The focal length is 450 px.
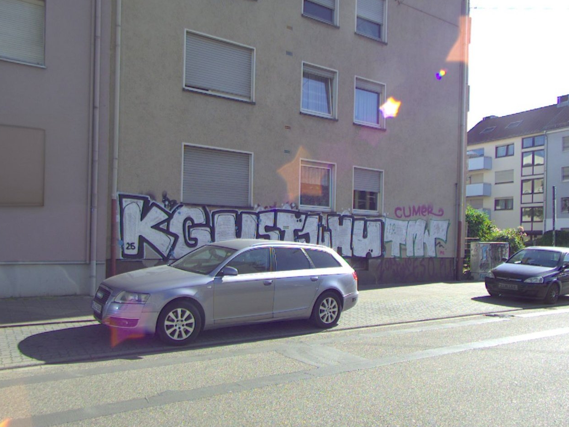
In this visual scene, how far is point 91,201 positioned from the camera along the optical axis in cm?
958

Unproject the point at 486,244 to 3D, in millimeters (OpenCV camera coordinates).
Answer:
(7769, 1172, 18284)

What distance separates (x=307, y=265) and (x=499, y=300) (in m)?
6.62

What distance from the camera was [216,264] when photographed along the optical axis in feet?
22.1

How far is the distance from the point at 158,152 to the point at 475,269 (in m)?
13.1

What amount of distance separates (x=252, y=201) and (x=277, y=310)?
5.34 m

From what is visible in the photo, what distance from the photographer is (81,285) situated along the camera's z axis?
950 centimetres

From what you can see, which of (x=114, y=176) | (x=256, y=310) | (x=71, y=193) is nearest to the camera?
(x=256, y=310)

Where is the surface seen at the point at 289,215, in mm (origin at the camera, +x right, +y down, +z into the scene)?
(126, 65, 12995)

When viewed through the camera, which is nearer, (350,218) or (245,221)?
(245,221)

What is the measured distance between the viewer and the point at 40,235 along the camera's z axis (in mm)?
9031

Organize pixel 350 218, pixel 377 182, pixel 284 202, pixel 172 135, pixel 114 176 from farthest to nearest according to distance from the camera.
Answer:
pixel 377 182 > pixel 350 218 > pixel 284 202 > pixel 172 135 > pixel 114 176

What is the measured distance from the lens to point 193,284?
6346 mm

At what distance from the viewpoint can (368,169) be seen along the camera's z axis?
49.5 feet

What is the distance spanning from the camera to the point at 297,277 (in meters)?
7.52

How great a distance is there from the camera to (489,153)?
52.2 metres

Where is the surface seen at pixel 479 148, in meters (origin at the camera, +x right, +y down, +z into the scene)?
(21.79, -6.94, 53.64)

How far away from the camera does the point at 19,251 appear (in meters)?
8.76

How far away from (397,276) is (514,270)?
3.90m

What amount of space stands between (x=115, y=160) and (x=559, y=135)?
47948 millimetres

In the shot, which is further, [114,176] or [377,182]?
[377,182]

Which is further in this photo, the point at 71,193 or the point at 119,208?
the point at 119,208

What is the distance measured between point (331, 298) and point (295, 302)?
811 millimetres
